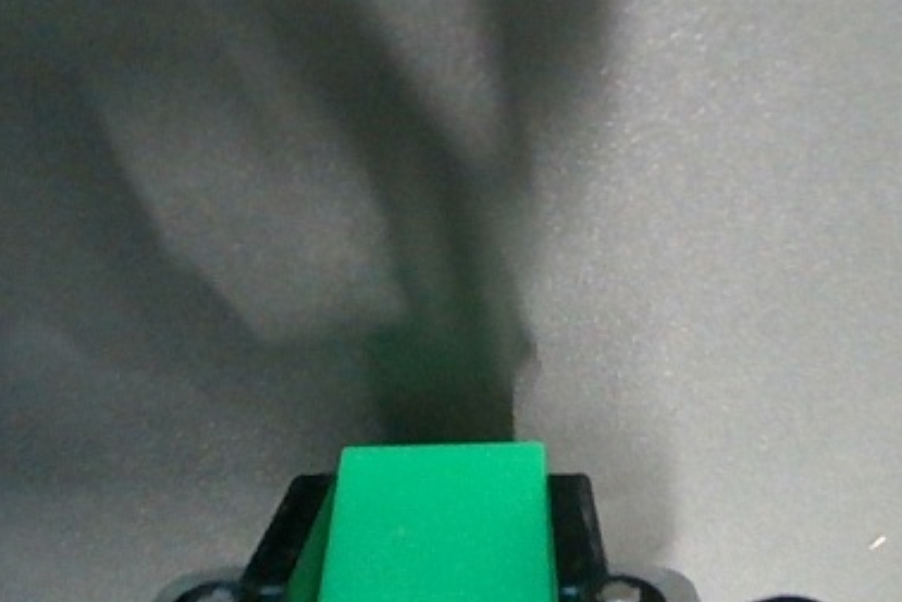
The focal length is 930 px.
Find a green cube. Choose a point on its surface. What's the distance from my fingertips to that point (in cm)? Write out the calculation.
Where the fingertips would meet: at (443, 568), depth ~ 16.4 cm
Green cube: at (437, 596), depth ~ 12.4 cm
Forward = object depth - fingertip depth = 12.4 - 16.4 = -4.0 cm
Right of the fingertips ~ 0.2 cm
Down from the fingertips ~ -1.1 cm
Distance = sqrt(forward**2 + right**2 + down**2) = sqrt((-4.0)**2 + 0.2**2 + (-1.1)**2) = 4.2 cm
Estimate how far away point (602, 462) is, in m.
0.177
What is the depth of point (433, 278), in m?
0.140
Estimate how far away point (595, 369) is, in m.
0.159
